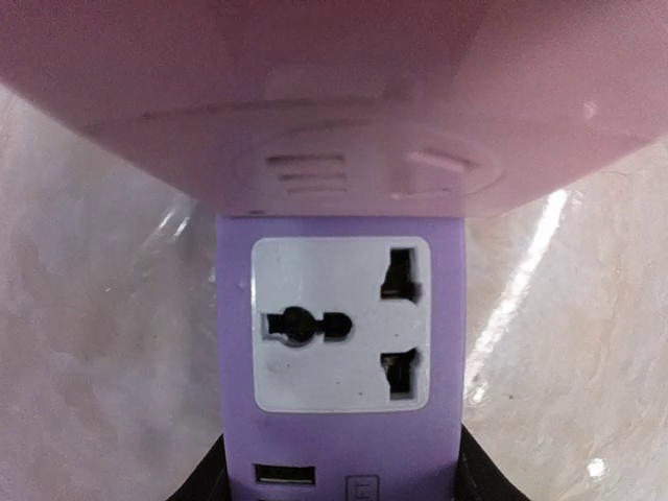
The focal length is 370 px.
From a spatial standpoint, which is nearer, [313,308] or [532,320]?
[313,308]

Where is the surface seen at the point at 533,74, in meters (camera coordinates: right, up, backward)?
(0.020, 0.018, -0.031)

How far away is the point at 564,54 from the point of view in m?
0.028

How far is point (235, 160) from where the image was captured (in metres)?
0.050

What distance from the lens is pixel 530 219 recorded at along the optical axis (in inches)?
3.98

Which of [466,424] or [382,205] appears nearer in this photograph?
[382,205]

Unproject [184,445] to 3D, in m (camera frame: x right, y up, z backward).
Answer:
(-0.046, -0.059, -0.096)

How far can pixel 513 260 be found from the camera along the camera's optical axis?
100 millimetres

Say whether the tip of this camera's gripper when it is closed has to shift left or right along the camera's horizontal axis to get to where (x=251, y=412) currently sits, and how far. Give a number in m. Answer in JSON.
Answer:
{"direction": "left", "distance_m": 0.018}

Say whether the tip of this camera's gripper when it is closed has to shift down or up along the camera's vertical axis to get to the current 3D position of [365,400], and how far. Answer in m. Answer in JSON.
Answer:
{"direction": "up", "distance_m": 0.022}

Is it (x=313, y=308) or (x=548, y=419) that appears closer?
(x=313, y=308)

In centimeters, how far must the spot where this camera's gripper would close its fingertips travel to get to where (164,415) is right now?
5.3

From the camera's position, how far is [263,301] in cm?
7.0

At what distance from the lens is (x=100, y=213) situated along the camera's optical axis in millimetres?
99

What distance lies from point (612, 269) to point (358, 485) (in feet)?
0.344

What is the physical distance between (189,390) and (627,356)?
5.82 inches

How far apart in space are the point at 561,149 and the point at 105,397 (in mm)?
133

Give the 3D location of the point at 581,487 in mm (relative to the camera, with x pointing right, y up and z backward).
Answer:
(93, -89, -97)

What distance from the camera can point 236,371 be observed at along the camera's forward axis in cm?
6.8

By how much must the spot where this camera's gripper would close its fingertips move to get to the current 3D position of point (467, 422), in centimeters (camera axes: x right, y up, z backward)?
(3.8, -0.1, -0.4)

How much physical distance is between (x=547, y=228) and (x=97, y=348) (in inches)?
5.73

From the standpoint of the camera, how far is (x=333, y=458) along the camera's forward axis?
0.066 m

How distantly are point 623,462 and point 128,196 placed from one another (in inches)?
8.03

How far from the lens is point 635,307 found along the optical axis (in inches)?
3.95

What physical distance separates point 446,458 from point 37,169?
152 mm
